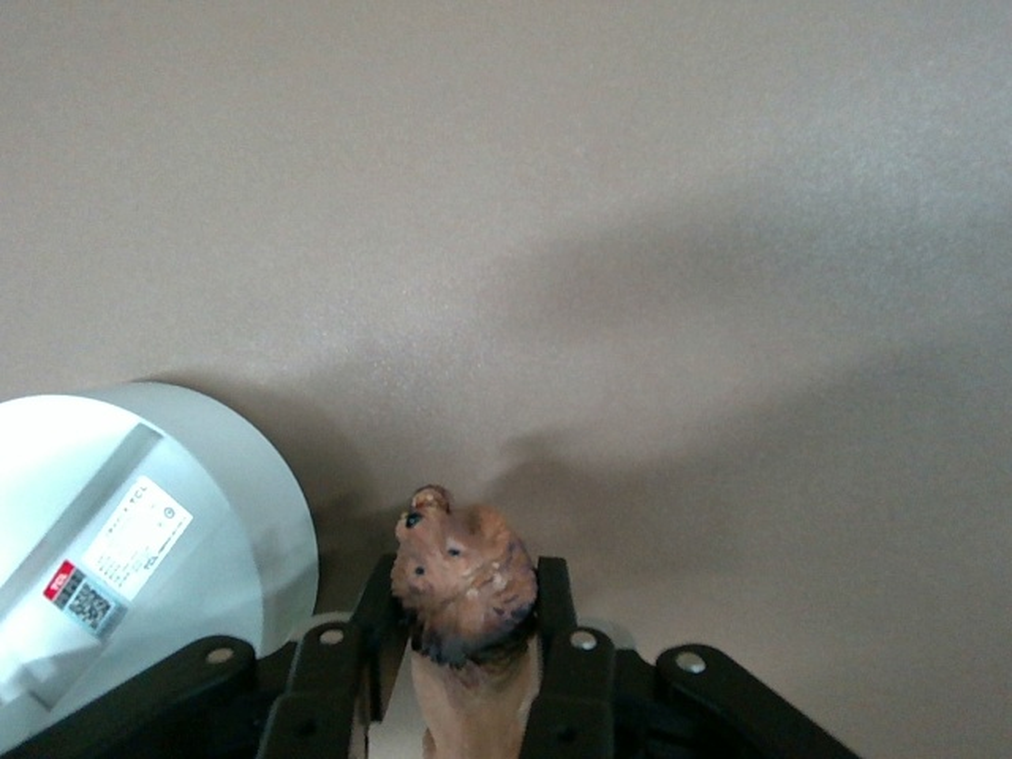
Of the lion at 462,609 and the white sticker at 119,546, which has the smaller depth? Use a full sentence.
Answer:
Of the lion at 462,609 and the white sticker at 119,546, the lower depth value goes to the lion.
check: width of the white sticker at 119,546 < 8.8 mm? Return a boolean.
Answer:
False
